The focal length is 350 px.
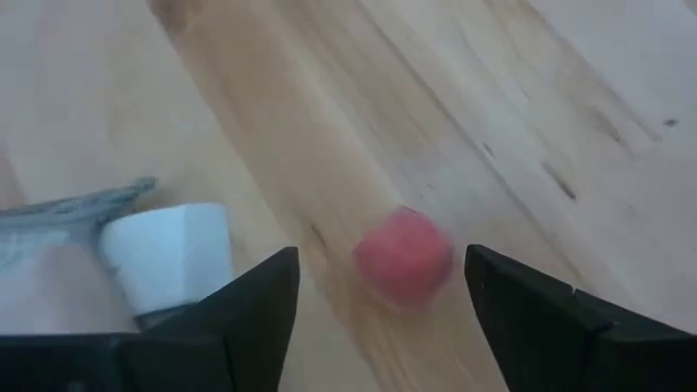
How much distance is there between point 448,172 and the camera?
0.132 m

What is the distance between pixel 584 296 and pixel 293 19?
144 millimetres

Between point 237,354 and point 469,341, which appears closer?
point 237,354

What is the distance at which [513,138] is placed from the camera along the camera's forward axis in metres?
0.131

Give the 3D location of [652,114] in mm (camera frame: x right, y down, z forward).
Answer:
(110, -31, 127)

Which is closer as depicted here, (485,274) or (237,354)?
(237,354)

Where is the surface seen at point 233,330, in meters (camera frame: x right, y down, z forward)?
(-0.020, 0.023, 0.061)

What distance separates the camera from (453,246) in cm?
12.7

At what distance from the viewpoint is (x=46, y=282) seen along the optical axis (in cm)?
10.6

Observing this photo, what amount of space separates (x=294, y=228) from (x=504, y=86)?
0.097m

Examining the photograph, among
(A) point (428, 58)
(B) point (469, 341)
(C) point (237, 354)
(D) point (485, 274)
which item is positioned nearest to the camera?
(C) point (237, 354)

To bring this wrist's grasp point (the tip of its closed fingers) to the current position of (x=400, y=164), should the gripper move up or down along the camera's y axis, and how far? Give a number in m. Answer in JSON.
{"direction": "up", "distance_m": 0.031}

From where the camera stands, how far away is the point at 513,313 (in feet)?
0.264

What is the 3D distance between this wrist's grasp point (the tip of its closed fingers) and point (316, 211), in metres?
0.037

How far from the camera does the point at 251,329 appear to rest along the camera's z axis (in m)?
0.068

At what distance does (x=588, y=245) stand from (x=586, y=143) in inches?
1.47

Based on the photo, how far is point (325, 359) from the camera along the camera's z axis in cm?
12.5

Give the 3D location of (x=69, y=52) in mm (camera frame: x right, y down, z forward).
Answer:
(-129, -67, 160)

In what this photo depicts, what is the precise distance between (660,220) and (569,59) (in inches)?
2.63

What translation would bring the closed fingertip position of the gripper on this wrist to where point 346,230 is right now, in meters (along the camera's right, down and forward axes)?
(-0.012, -0.007, 0.023)

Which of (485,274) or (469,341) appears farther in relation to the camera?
(469,341)

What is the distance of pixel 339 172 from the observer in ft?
0.447

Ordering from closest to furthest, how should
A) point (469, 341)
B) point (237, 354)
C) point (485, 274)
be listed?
point (237, 354) → point (485, 274) → point (469, 341)

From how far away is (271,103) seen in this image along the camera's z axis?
0.145m

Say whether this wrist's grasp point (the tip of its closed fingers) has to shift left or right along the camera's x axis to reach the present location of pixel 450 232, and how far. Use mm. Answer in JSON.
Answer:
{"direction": "right", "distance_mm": 26}

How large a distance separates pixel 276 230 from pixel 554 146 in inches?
4.27

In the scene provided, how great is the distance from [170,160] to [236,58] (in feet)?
0.169
